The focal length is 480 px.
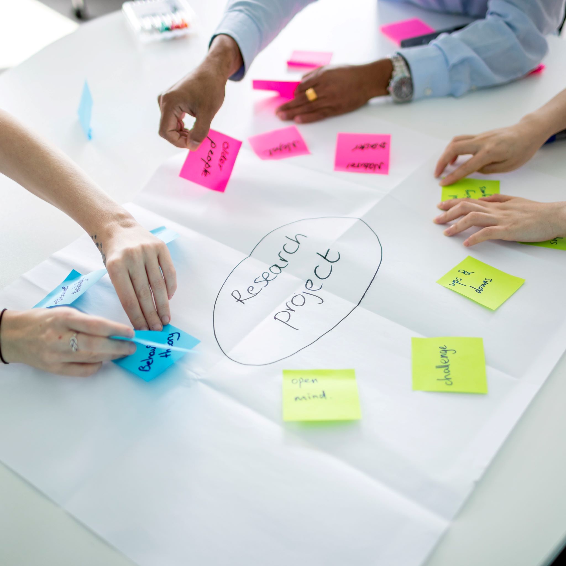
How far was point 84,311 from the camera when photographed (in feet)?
2.41

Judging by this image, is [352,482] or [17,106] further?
[17,106]

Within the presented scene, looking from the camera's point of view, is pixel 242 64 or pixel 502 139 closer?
pixel 502 139

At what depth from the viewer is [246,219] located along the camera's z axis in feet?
2.89

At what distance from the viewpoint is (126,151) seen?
1046 mm

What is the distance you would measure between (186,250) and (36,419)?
1.15 ft

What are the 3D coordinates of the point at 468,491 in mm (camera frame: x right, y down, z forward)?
(202, 227, 527)

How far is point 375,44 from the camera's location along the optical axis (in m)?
1.31

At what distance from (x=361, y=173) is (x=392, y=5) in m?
0.79

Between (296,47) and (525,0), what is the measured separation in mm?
564

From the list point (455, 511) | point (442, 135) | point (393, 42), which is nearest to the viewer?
point (455, 511)

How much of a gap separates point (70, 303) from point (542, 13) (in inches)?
48.2

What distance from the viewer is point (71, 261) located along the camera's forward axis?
0.81 m

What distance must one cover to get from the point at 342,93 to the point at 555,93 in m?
0.50

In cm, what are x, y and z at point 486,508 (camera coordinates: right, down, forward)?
(22, 24, 52)

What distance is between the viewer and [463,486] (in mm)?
530

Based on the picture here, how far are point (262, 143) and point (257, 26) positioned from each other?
310 millimetres

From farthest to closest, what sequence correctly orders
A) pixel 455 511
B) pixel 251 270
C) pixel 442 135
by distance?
pixel 442 135 → pixel 251 270 → pixel 455 511

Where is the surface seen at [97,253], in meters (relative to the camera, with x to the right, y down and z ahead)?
(-0.32, -0.05, 0.83)

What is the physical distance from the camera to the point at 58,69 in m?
1.25

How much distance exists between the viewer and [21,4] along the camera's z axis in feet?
9.51

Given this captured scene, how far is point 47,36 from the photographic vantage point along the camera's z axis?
267 cm

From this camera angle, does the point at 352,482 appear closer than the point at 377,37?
Yes
